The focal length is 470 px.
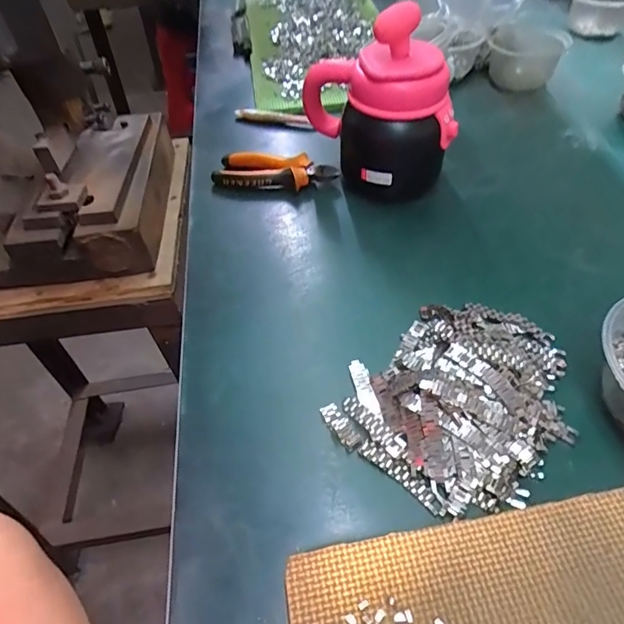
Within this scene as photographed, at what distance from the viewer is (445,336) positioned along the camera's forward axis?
1.239 feet

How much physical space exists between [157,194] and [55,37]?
0.522 ft

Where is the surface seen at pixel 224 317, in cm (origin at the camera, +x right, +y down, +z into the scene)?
(-8.3, 0.5, 44.6)

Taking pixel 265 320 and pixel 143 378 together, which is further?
pixel 143 378

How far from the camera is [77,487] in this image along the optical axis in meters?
1.064

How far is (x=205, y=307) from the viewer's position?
457 mm

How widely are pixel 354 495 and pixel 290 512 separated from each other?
0.046 m

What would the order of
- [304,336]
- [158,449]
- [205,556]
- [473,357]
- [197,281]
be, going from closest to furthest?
[205,556]
[473,357]
[304,336]
[197,281]
[158,449]

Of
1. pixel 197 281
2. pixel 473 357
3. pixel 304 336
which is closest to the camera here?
pixel 473 357

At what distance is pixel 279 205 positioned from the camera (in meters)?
0.550

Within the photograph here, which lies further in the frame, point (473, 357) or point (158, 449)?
point (158, 449)

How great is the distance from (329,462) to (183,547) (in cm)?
11.4

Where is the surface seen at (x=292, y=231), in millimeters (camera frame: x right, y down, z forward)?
(-21, -87, 510)

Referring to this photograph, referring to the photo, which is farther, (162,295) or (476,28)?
(476,28)

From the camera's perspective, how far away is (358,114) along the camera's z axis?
1.583ft

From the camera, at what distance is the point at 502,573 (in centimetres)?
28.5

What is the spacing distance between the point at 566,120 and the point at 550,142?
0.246 feet

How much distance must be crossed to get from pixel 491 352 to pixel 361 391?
104 millimetres

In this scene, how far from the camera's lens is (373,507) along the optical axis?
322mm

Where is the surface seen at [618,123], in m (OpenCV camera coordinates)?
(0.406, -0.251, 0.621)

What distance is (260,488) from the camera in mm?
340

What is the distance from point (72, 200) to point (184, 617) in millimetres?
367

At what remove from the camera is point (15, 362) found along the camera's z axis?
3.849ft
